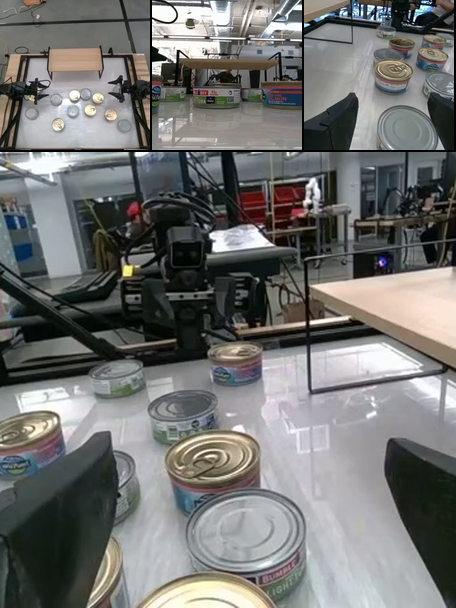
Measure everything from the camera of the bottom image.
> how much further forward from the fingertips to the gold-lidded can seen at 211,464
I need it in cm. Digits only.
21.0
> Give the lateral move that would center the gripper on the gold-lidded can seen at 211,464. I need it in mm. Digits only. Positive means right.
-16
